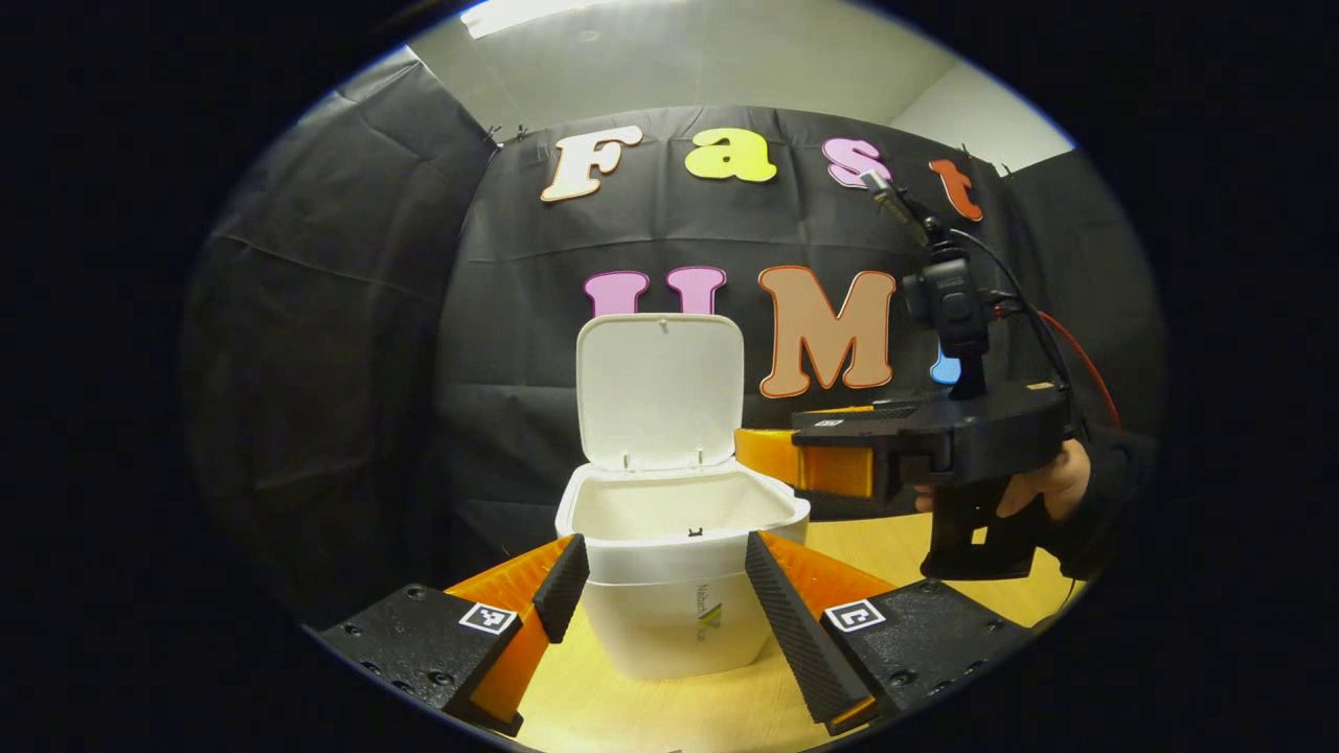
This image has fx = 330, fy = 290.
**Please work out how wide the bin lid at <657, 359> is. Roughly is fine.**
19 centimetres

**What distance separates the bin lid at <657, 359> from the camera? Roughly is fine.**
36 centimetres

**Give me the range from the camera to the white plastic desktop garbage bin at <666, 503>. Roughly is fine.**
38 centimetres

